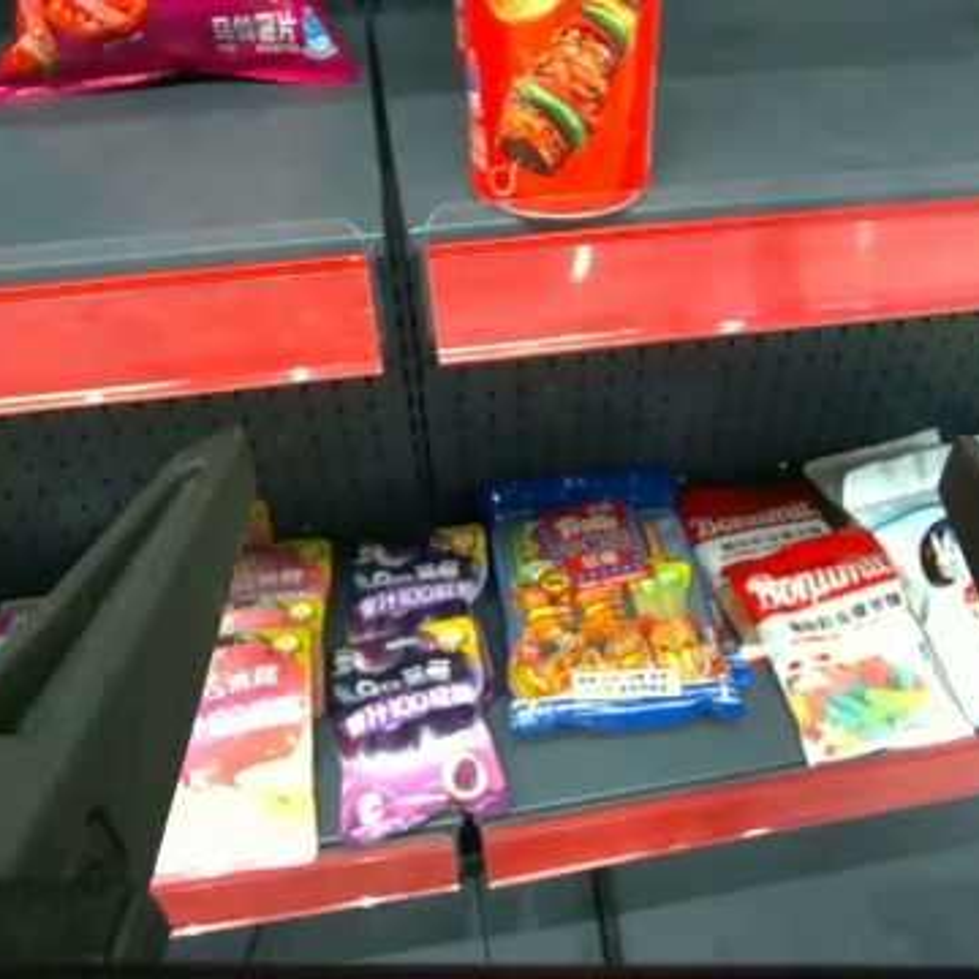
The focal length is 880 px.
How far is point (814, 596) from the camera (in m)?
0.663
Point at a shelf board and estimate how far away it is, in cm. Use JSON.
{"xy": [82, 248], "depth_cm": 27.9}
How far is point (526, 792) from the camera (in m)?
0.586
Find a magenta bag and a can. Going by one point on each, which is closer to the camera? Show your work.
Magenta bag: at (93, 44), depth ~ 39.2 cm
Can: at (558, 53), depth ~ 26.5 cm
Depths: 26.5 < 39.2
Answer: can
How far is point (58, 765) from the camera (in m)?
0.078
